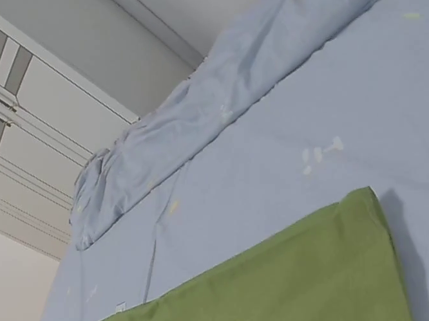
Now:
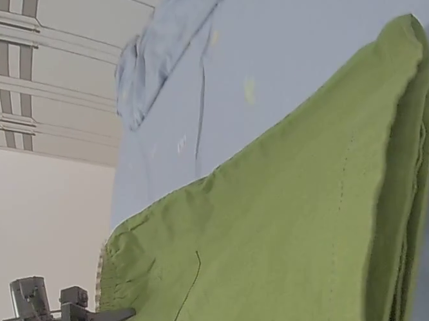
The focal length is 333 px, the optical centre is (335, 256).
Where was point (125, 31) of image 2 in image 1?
[98, 139]
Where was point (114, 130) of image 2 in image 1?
[65, 226]
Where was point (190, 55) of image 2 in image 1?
[148, 207]
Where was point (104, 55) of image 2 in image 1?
[71, 153]
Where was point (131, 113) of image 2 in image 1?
[81, 233]
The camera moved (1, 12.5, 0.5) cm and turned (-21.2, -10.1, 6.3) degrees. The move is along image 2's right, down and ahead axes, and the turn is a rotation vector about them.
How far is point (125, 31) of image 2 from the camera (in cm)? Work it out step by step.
Same point in image 1: (98, 139)
Lens distortion: too large to triangulate
Depth ≈ 106.1 cm
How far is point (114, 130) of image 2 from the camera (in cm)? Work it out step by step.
Same point in image 1: (65, 226)
Lens distortion: too large to triangulate
Depth ≈ 172.6 cm
